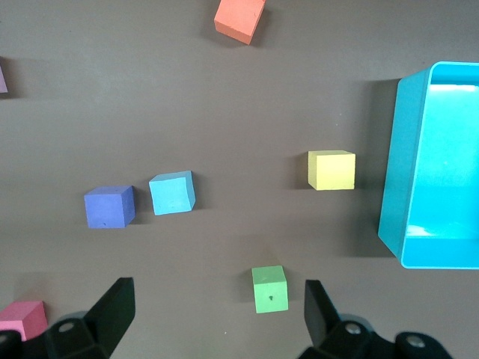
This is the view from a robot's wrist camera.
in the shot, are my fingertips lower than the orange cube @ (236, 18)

Yes.

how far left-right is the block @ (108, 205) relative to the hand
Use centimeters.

20.8 cm left.

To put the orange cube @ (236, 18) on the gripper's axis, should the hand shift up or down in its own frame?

Up.

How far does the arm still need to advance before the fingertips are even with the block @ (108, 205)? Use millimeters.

~321 mm.

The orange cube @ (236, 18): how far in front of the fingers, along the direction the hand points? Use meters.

~0.300 m.

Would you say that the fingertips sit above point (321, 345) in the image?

Yes.

